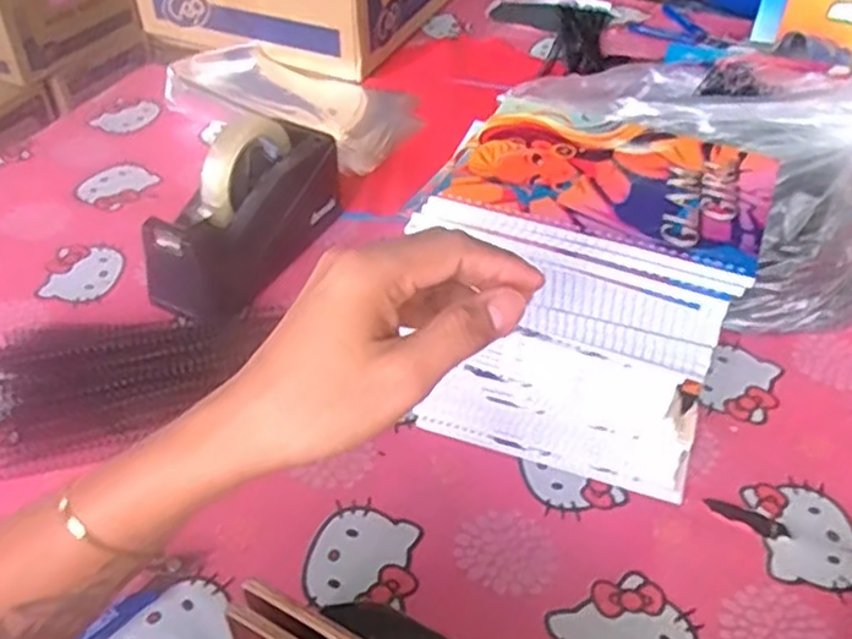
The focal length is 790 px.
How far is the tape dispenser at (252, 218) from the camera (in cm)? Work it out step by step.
Endpoints: (317, 130), (167, 310)
Physical size ≈ 20.5 cm
Size in the image = sqrt((317 - 167)^2 + (310 - 130)^2) = 234 px
Depth = focal length * physical size / size in the image = 790 * 20.5 / 234 = 69.2 cm
